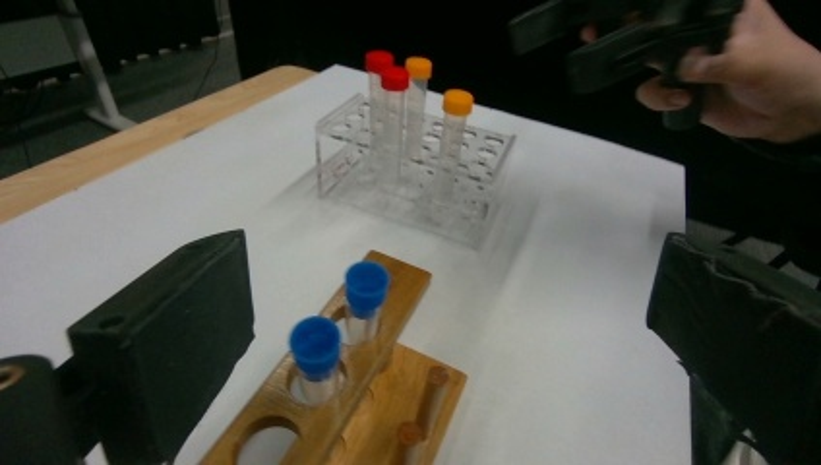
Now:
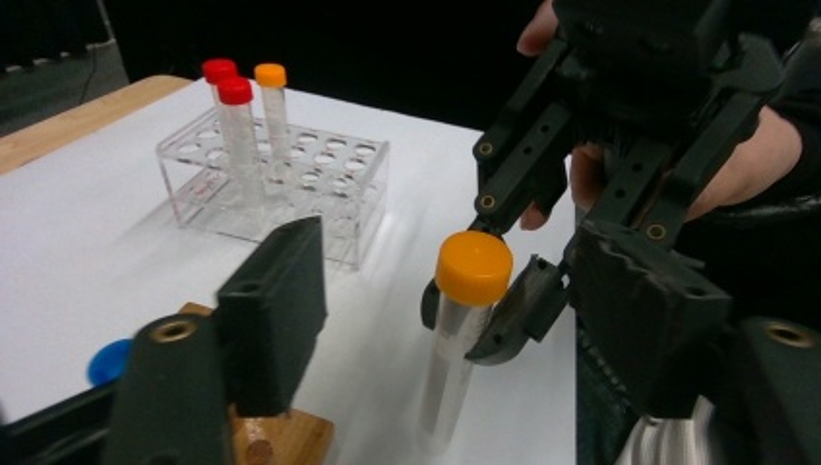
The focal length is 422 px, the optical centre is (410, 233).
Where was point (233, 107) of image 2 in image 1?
[390, 93]
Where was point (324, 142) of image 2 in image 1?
[455, 131]
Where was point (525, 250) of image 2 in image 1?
[636, 251]
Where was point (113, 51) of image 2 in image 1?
[223, 44]
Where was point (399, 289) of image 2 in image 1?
[516, 271]
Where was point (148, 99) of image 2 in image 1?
[279, 86]
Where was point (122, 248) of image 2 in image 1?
[275, 210]
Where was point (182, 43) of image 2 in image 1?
[291, 39]
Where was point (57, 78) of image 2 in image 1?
[175, 66]
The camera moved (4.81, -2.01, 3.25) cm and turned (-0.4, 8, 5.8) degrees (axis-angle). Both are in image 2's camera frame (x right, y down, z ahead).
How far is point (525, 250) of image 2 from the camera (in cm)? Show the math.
Same point in image 1: (636, 251)
Lens distortion: small
Corrected for the turn = (636, 251) rotated by (0.4, -8, -5.8) degrees = (566, 228)
Parallax in x = 566 - 525 = 41 px
Pixels from centre = 566 - 410 = 156 px
Depth = (focal length × move right - pixels from centre × move ahead) / parallax = (422 × 4.81 - 156 × 3.25) / 41 = (2029.82 - 507) / 41 = 1522.82 / 41 = 37.1 cm
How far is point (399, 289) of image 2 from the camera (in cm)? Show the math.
Same point in image 1: (516, 271)
Lens distortion: small
Corrected for the turn = (516, 271) rotated by (0.4, -8, -5.8) degrees = (458, 259)
Parallax in x = 458 - 399 = 59 px
Pixels from centre = 458 - 410 = 48 px
Depth = (focal length × move right - pixels from centre × move ahead) / parallax = (422 × 4.81 - 48 × 3.25) / 59 = (2029.82 - 156) / 59 = 1873.82 / 59 = 31.8 cm
